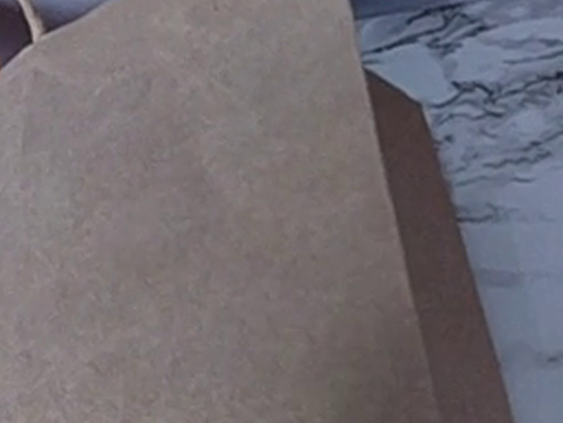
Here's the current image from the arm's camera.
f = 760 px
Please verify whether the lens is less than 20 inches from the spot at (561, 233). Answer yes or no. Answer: yes
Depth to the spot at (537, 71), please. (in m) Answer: 0.249 metres
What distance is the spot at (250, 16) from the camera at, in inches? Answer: 6.1 inches
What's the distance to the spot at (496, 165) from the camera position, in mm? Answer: 245 millimetres
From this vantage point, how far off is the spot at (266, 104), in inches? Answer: 5.7 inches
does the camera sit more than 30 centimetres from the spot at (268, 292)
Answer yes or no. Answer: no
